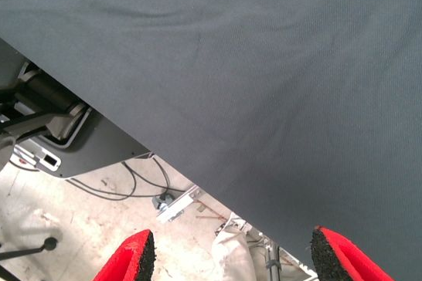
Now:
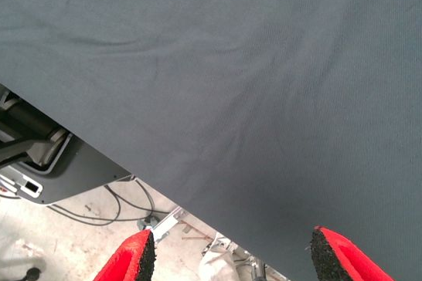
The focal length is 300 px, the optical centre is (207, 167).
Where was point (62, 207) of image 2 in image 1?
[79, 180]
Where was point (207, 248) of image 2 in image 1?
[221, 227]
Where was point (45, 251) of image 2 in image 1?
[62, 222]
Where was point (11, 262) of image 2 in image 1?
[30, 230]
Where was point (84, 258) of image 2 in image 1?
[99, 231]
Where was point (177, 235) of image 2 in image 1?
[191, 214]
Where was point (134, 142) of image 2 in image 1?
[167, 126]
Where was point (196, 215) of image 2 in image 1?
[229, 207]
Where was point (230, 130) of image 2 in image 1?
[275, 118]
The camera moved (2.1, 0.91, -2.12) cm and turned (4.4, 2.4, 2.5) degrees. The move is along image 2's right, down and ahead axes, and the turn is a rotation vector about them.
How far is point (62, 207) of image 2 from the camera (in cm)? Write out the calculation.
In image 1: (79, 180)
Lens distortion: small
Corrected for the turn = (79, 180) rotated by (-4.4, -2.4, -2.5) degrees = (64, 210)
Parallax in y = 210 − 207 = 3 px, too small to triangulate
Depth by eye ≈ 142.2 cm
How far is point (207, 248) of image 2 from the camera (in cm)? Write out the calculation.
In image 1: (221, 227)
Lens distortion: small
Corrected for the turn = (221, 227) rotated by (-4.4, -2.4, -2.5) degrees = (212, 251)
Parallax in x = 212 − 207 = 5 px, too small to triangulate
Depth by eye ≈ 144.1 cm
